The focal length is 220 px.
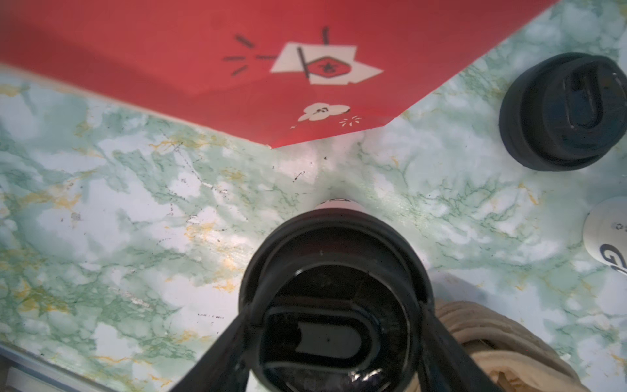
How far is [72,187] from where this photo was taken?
21.6 cm

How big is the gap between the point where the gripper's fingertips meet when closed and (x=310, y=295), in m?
0.019

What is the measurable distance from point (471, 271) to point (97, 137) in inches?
15.02

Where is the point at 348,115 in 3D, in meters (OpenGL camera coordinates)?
(0.011, 0.045, -0.140)

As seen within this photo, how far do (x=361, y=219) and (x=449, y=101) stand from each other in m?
0.167

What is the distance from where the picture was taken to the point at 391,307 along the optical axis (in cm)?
8.2

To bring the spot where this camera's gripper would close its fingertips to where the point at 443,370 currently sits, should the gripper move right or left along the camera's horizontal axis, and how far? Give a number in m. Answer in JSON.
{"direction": "right", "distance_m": 0.032}

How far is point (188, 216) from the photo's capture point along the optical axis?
0.706 ft

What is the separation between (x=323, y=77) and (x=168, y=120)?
0.202 meters

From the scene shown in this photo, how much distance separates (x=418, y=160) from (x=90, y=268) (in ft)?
1.127

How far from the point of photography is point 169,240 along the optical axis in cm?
21.8

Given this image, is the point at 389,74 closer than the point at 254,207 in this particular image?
Yes

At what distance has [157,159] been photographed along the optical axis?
8.30 inches

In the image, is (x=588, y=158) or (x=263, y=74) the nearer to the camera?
(x=263, y=74)

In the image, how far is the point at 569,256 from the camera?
20.7 centimetres

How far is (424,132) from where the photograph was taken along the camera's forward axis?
20.1 cm

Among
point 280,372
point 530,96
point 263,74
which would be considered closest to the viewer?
point 263,74

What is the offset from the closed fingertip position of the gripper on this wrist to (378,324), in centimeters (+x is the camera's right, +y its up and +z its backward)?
(1.9, 0.3, 1.2)

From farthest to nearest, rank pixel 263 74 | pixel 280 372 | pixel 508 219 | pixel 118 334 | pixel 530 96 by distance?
pixel 118 334 > pixel 508 219 > pixel 530 96 > pixel 280 372 > pixel 263 74

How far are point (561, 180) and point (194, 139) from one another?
344 millimetres

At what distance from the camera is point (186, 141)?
20.8 centimetres

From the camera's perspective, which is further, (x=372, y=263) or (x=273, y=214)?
(x=273, y=214)

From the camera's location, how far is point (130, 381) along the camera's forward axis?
9.22 inches

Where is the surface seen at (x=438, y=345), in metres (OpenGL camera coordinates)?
(0.032, -0.043, -0.065)

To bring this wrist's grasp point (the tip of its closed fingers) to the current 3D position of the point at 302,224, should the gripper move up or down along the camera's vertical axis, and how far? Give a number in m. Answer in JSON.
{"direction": "up", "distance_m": 0.037}

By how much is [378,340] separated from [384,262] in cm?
2.8

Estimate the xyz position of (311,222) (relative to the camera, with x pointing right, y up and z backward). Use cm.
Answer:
(-0.8, -1.3, -9.1)
